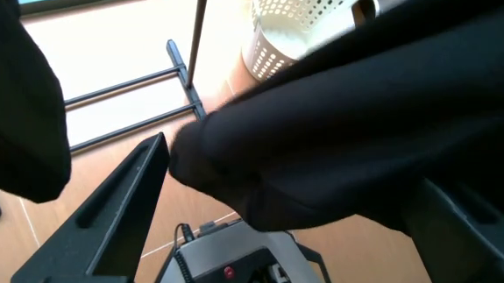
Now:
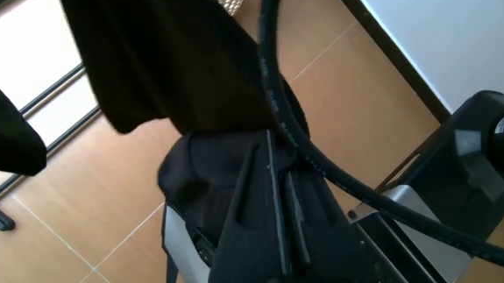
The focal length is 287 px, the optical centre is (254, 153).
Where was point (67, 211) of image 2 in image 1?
[61, 219]
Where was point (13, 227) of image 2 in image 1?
out of view
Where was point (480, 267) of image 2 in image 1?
out of view
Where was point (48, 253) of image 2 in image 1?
[19, 259]
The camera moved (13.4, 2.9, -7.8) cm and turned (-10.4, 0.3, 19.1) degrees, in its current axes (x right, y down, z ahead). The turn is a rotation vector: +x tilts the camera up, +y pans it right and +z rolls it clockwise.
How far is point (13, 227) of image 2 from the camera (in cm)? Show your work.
Match in image 1: out of view, so can't triangulate
Estimated depth ≈ 102.6 cm
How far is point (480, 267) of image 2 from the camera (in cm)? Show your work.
Match in image 1: out of view, so can't triangulate
Estimated depth ≈ 142.1 cm
